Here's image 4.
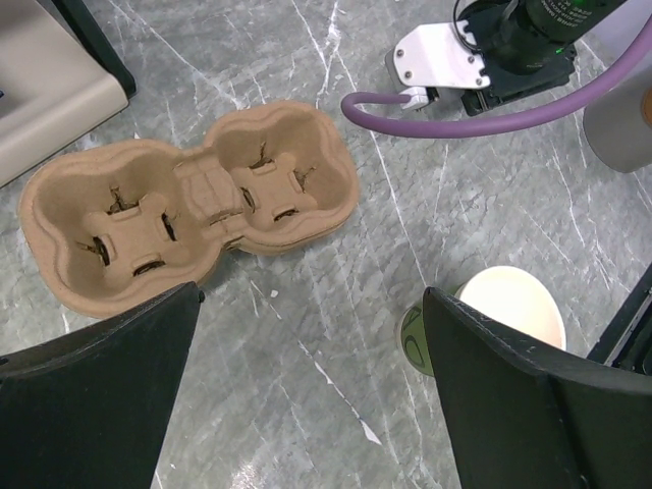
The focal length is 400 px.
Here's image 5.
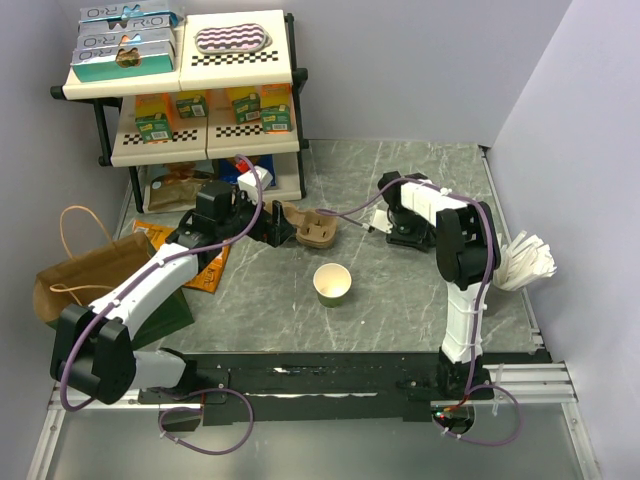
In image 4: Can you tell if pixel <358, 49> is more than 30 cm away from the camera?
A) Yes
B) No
A)
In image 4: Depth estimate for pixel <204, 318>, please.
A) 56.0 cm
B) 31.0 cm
B)
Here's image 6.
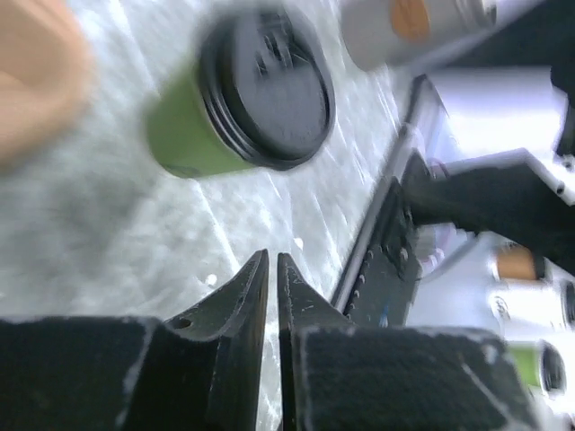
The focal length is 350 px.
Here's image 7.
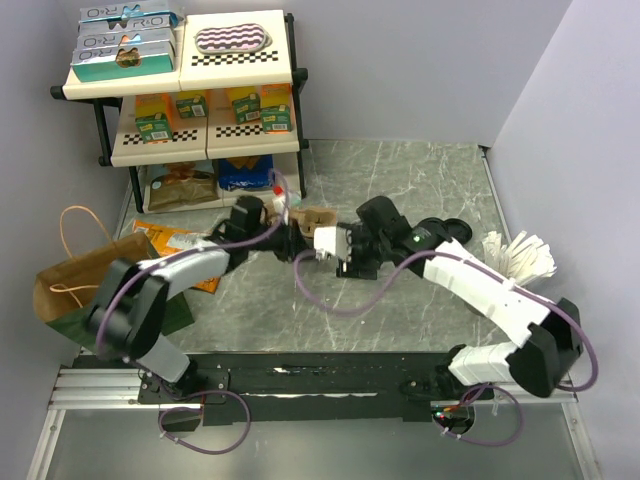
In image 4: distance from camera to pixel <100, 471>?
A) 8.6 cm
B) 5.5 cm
A)
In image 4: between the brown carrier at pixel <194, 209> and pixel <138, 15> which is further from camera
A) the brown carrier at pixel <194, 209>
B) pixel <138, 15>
B)
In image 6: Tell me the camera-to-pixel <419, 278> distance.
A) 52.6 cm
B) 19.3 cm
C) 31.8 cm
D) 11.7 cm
A)
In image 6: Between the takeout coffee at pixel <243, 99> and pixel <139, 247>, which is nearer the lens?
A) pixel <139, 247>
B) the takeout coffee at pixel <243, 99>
B)
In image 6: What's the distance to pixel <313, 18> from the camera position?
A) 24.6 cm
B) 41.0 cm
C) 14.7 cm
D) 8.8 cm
B)
